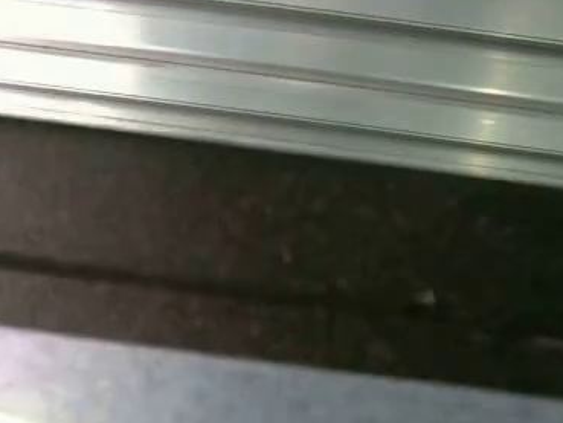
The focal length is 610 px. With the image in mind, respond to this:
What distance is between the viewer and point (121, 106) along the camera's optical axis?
212 mm

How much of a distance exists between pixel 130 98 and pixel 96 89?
0.042 feet

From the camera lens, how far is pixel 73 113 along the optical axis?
0.21m

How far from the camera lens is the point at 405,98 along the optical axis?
0.719ft

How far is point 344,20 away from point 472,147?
0.06m

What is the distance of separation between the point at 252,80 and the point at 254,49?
1.1cm

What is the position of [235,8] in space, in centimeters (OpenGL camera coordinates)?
(-1.6, 7.1, -21.5)

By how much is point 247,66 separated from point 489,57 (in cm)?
8.4

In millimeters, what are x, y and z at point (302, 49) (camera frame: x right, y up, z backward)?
(7, 57, -217)

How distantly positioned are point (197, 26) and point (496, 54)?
4.11 inches

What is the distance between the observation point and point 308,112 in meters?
0.22

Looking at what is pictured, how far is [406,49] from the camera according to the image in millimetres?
219

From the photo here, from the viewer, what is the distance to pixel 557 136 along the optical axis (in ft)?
0.73

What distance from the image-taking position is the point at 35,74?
0.686 feet

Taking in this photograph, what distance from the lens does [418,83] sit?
0.22 meters

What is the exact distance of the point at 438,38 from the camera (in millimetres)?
220

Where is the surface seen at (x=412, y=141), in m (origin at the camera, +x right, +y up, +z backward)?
(0.045, 0.024, -0.219)
